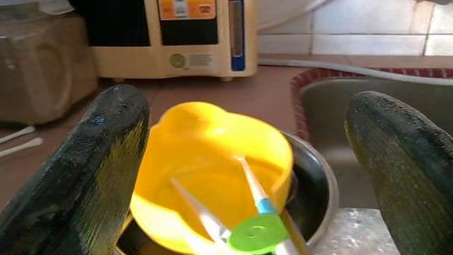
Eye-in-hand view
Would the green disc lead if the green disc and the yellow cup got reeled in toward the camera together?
yes

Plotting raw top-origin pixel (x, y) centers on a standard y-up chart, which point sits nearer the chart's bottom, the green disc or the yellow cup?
the yellow cup

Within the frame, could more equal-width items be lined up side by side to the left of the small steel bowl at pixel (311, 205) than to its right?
yes

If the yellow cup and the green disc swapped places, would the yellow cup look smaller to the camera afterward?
no

